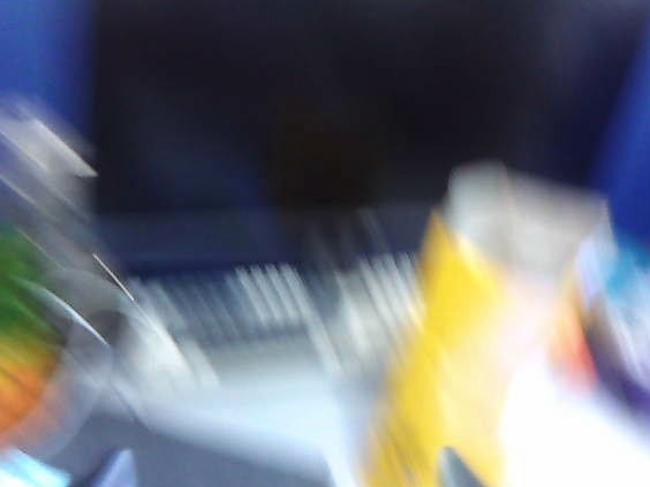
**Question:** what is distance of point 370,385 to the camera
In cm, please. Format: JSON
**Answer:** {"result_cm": 60.4}

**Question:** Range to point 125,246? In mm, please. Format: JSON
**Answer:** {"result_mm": 518}

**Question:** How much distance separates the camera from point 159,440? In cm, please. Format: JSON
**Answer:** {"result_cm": 47.5}

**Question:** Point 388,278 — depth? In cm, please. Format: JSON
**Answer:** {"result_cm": 75.2}

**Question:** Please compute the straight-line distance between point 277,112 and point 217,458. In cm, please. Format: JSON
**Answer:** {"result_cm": 32.3}

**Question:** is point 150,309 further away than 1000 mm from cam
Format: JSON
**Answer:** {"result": false}

